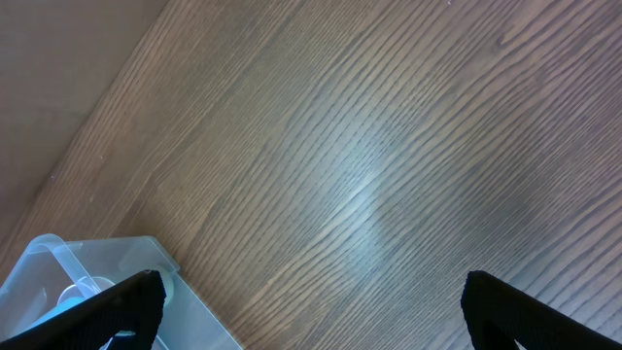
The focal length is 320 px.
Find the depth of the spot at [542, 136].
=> The camera is 30.0 centimetres from the spot at [542, 136].
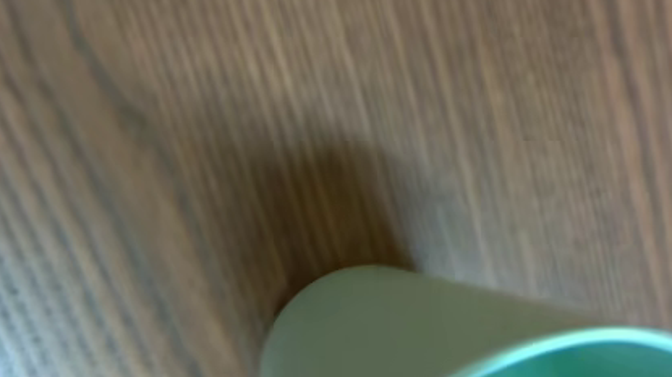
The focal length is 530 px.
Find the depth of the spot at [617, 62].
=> The camera is 16.5 centimetres from the spot at [617, 62].
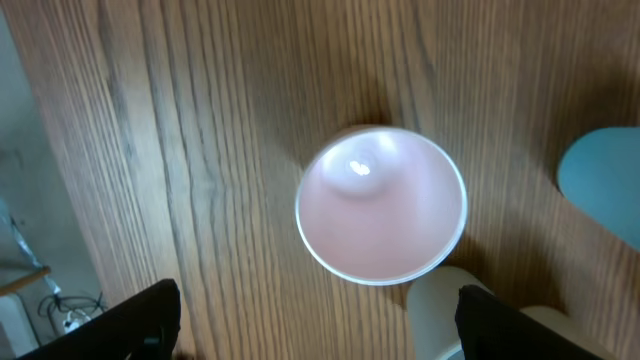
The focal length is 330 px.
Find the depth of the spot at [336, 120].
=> The camera is 21.9 centimetres from the spot at [336, 120].
